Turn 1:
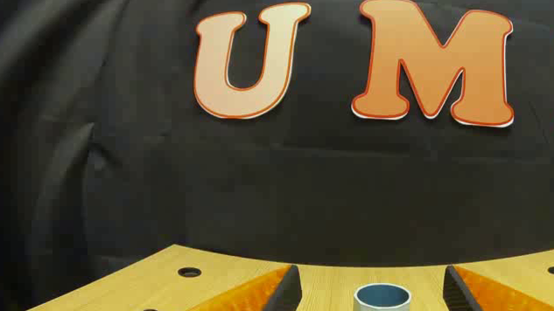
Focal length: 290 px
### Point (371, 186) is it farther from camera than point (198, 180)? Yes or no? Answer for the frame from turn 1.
no

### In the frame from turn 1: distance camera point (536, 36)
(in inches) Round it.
I'd say 16 inches.

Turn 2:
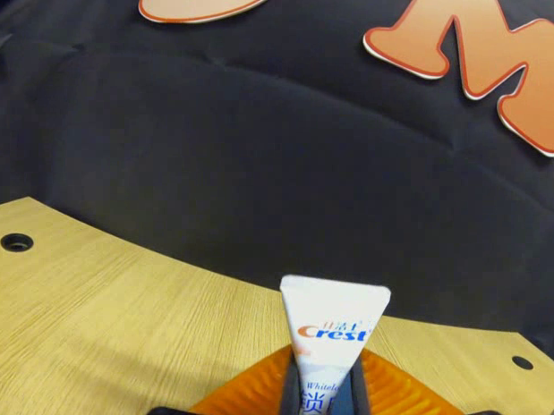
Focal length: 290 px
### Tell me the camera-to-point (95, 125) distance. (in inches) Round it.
About 15 inches from the camera.

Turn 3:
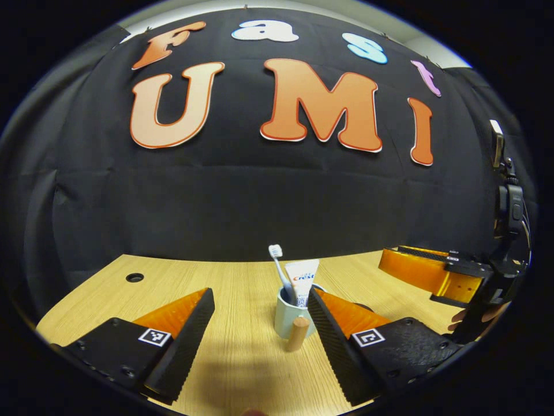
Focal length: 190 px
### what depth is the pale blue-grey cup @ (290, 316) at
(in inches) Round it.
Depth: 9 inches.

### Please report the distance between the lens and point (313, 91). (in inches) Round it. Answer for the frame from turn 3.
Around 17 inches.

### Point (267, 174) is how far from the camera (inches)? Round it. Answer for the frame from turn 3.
Its depth is about 19 inches.

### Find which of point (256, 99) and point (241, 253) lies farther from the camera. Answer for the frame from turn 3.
Point (241, 253) sits farther back.

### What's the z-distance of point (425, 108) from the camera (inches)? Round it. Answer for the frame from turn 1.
Looks like 21 inches.

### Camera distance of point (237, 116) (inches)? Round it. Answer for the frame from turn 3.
It's about 17 inches away.

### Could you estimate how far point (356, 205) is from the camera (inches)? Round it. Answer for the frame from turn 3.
Around 22 inches.

